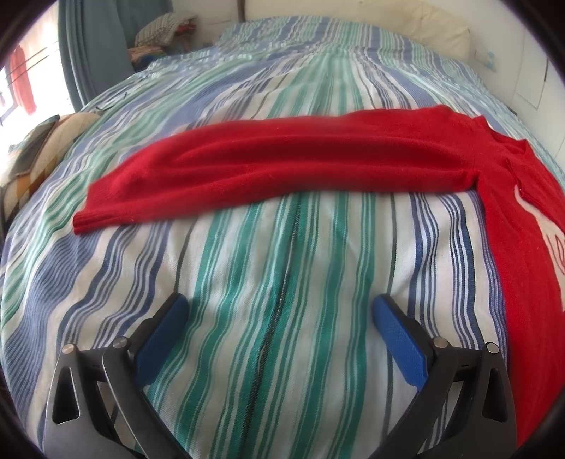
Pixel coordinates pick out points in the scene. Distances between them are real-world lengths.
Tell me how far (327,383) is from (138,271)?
10.3 centimetres

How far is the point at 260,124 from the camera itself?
149mm

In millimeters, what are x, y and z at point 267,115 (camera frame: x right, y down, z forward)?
(-9, -108, 177)

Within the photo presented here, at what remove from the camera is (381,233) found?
99 mm

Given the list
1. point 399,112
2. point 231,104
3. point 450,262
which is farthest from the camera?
point 231,104

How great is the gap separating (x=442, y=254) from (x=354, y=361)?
7.2 cm

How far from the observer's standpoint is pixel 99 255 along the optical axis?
10.4cm

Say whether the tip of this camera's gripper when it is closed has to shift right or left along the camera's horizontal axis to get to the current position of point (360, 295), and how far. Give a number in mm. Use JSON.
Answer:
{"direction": "right", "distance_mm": 34}

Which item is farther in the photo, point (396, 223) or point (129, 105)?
point (129, 105)

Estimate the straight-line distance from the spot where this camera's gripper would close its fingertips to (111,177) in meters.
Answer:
0.163

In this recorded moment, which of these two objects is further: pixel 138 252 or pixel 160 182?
pixel 160 182

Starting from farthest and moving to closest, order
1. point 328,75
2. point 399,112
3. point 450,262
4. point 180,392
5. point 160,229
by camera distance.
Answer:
point 328,75
point 399,112
point 160,229
point 450,262
point 180,392

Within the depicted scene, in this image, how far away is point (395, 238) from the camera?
0.317 feet

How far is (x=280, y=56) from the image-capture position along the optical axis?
16.36 inches

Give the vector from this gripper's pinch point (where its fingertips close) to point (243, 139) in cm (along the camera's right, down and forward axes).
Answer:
(-2.2, -9.6, 0.0)

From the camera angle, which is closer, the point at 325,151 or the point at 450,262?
the point at 450,262

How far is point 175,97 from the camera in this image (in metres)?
0.259

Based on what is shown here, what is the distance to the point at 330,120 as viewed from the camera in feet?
0.513

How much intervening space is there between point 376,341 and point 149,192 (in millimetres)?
152

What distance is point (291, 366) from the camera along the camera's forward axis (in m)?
0.070

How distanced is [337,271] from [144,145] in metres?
0.212

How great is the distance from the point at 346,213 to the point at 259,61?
0.473 metres

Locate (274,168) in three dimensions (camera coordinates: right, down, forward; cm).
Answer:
(-0.2, -3.8, 12.0)

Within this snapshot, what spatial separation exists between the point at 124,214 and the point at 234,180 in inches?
3.20

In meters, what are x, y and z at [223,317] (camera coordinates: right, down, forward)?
(-0.023, 0.034, 0.085)

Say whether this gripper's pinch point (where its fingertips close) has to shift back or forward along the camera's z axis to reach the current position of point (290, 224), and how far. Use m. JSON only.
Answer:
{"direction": "back", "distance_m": 0.027}

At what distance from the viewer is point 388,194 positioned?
117 mm
